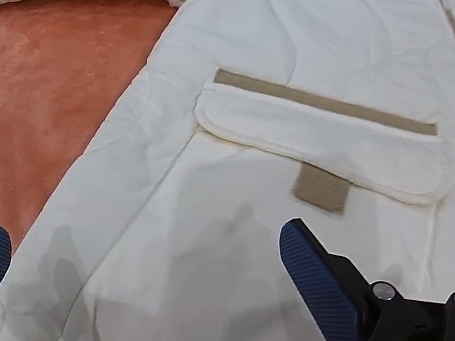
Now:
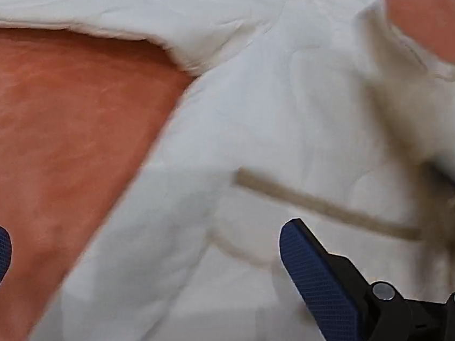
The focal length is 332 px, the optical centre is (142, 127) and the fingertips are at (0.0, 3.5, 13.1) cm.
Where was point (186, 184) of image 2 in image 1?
[168, 87]
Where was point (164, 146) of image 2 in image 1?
[149, 60]
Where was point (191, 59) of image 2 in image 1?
out of view
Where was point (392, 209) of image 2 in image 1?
[397, 100]
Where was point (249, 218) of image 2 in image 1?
[233, 113]
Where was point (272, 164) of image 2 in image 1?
[255, 63]
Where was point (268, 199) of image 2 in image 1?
[251, 94]
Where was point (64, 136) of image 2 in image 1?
[69, 71]
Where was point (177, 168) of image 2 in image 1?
[159, 75]
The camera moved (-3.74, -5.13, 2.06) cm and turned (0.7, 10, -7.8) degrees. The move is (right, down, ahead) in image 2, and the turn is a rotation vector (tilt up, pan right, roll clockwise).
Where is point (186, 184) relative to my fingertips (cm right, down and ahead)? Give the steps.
Same point in image 1: (168, 87)
Lens distortion: small
With the camera's turn undone = (168, 87) rotated by (-0.7, -10, 7.8) degrees = (115, 91)
Disparity in y = 91 − 184 = -93 px
Pixels from centre = 91 − 127 = -36 px
Depth = (focal length × move down − pixels from centre × move ahead) ÷ disparity = (332 × (-5.13) − (-36) × 2.06) ÷ (-93) = (-1703.16 − (-74.16)) ÷ (-93) = -1629 ÷ (-93) = 17.5 cm
Right of the camera = (x − centre x) × depth ÷ focal length = (186 − 142) × 17.5 ÷ 332 = 2.3 cm
Down from the camera = (y − centre y) × depth ÷ focal length = (184 − 127) × 17.5 ÷ 332 = 3.0 cm
Offset = (right, down, depth) − fingertips = (2.3, 3.0, 17.5) − (0.0, 3.5, 13.1) = (2.3, -0.5, 4.4) cm
If I closed now, would that point be between the fingertips? no
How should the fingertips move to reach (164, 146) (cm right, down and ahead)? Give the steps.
Same point in image 1: (149, 60)
Lens distortion: small
With the camera's turn undone = (149, 60) rotated by (-0.7, -10, 7.8) degrees = (100, 61)
Disparity in y = 61 − 146 = -85 px
Pixels from centre = 61 − 127 = -66 px
Depth = (focal length × move down − pixels from centre × move ahead) ÷ disparity = (332 × (-5.13) − (-66) × 2.06) ÷ (-85) = (-1703.16 − (-135.96)) ÷ (-85) = -1567.2 ÷ (-85) = 18.4 cm
Right of the camera = (x − centre x) × depth ÷ focal length = (164 − 142) × 18.4 ÷ 332 = 1.2 cm
Down from the camera = (y − centre y) × depth ÷ focal length = (146 − 127) × 18.4 ÷ 332 = 1.1 cm
Offset = (right, down, depth) − fingertips = (1.2, 1.1, 18.4) − (0.0, 3.5, 13.1) = (1.2, -2.4, 5.3) cm
If I closed now, would that point be between the fingertips? no
